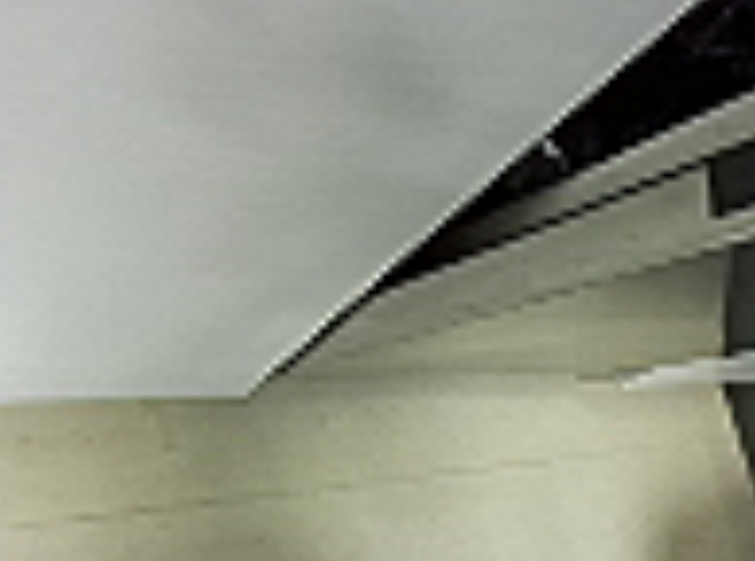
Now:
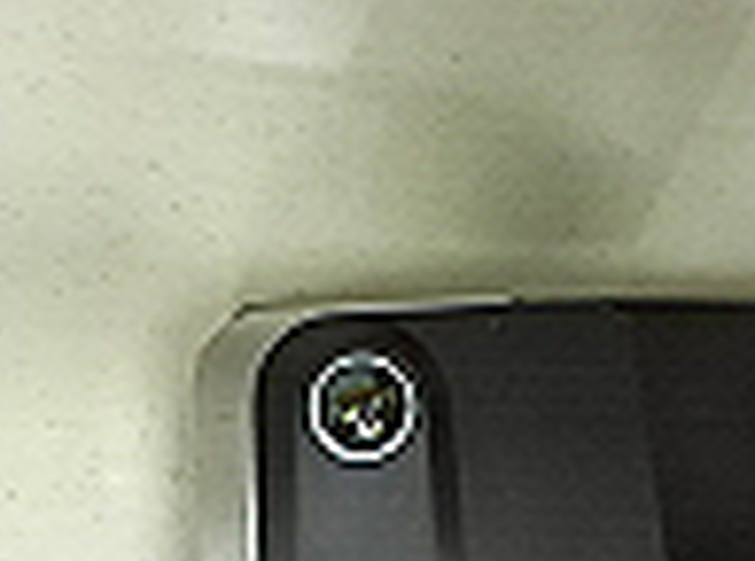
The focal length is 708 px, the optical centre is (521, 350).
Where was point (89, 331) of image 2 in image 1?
out of view
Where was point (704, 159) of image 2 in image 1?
[427, 550]
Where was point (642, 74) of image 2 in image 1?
[362, 489]
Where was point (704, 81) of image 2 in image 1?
[419, 479]
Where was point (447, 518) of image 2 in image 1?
out of view
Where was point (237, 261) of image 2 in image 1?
out of view
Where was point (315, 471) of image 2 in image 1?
out of view
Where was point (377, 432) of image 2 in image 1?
out of view
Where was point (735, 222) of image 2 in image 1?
out of view
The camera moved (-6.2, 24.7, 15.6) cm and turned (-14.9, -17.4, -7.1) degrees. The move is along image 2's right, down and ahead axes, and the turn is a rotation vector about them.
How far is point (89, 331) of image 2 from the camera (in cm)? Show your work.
In image 1: out of view, so can't triangulate
Depth ≈ 57.0 cm
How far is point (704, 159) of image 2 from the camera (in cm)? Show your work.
In image 1: (427, 550)
Lens distortion: small
Corrected for the turn = (427, 550) rotated by (14.9, 17.4, 7.1) degrees = (632, 361)
Parallax in y = 361 - 159 = 202 px
Pixels from centre = 361 - 350 = 11 px
Depth = (focal length * move down - pixels from centre * move ahead) / parallax = (708 * 24.7 - 11 * 15.6) / 202 = (17487.6 - 171.6) / 202 = 17316 / 202 = 85.7 cm
